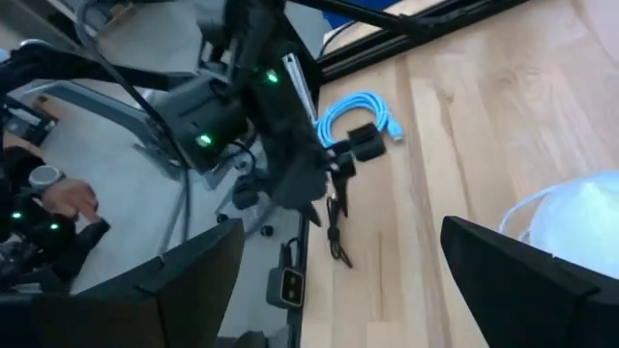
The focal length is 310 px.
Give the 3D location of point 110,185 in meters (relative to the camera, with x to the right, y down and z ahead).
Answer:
(-2.086, 0.096, 3.225)

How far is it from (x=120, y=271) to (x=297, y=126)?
2575 millimetres

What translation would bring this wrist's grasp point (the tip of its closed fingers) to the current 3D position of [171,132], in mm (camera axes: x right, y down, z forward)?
(-126, -54, 150)

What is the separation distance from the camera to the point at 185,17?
4412 mm

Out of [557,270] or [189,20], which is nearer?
[557,270]

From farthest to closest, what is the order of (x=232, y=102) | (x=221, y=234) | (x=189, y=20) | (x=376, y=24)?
1. (x=189, y=20)
2. (x=376, y=24)
3. (x=232, y=102)
4. (x=221, y=234)

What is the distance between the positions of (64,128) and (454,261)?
681.1 cm

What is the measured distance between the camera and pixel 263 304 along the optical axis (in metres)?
1.488

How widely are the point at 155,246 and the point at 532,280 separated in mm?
2505

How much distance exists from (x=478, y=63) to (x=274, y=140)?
37.2cm

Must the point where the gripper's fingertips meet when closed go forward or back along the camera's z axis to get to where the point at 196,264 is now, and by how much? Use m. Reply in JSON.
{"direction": "back", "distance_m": 0.037}

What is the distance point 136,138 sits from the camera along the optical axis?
4.550 feet

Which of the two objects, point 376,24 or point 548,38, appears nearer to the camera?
point 548,38

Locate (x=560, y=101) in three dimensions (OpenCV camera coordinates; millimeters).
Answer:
(308, -93, 382)

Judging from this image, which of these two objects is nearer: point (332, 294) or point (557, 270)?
point (557, 270)

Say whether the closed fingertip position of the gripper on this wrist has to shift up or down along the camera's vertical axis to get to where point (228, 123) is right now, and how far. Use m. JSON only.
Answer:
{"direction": "up", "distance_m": 0.065}

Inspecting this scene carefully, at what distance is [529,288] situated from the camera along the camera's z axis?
0.068m

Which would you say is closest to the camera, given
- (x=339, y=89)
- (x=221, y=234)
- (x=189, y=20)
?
(x=221, y=234)

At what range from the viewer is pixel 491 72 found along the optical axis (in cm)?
45.5

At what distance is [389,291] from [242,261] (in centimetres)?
144.8

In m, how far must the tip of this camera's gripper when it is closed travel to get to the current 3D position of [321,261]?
0.351

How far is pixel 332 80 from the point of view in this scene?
2.131 feet

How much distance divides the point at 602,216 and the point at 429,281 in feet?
0.696

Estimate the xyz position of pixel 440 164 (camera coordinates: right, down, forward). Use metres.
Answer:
(0.176, -0.015, 0.424)

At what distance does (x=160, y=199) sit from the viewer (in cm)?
253.2

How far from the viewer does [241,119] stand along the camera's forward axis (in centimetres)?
28.6

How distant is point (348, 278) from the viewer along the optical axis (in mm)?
410
